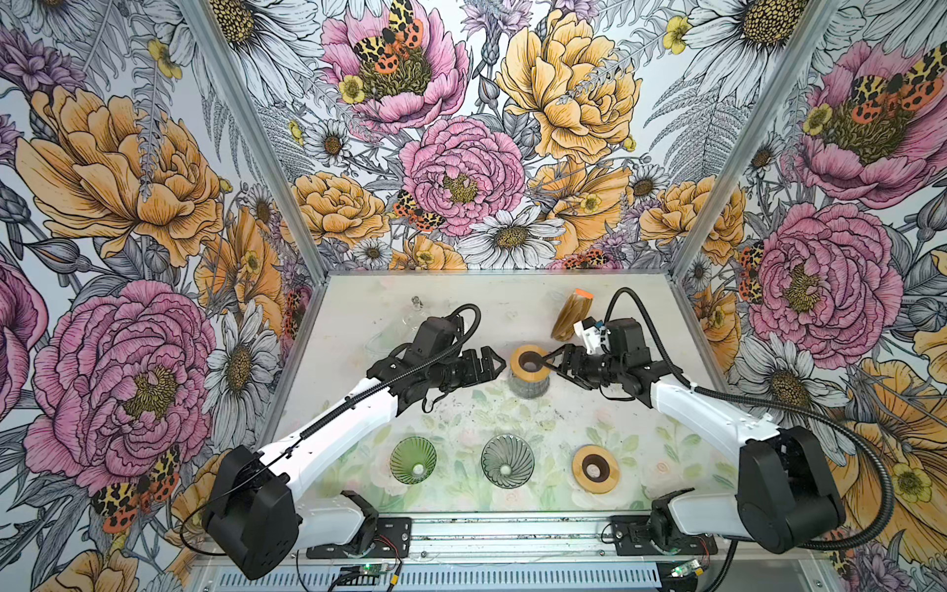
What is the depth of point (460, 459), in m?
0.861
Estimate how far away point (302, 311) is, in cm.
119.7
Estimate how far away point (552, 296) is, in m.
1.192
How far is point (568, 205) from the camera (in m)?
1.098
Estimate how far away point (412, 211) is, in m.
1.111
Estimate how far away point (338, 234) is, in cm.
118.2
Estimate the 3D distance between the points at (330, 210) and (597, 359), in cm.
86.1
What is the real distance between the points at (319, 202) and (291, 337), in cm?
40.6
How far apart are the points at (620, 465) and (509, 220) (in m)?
0.725
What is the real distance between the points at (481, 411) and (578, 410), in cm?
24.4
